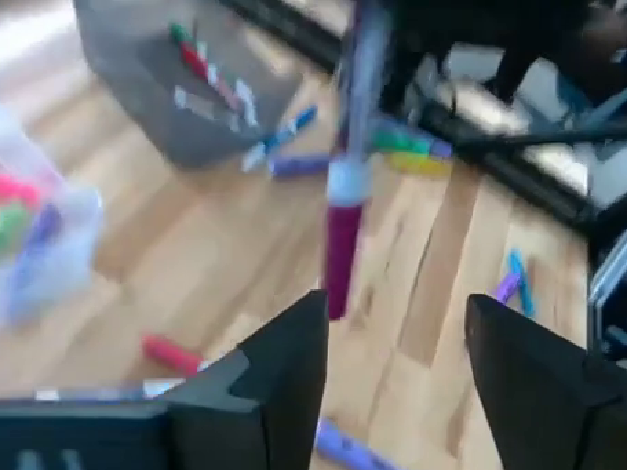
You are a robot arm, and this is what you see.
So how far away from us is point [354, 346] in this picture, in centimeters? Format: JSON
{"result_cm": 39.6}

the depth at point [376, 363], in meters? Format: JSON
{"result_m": 0.394}

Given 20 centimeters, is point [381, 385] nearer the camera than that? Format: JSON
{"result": false}

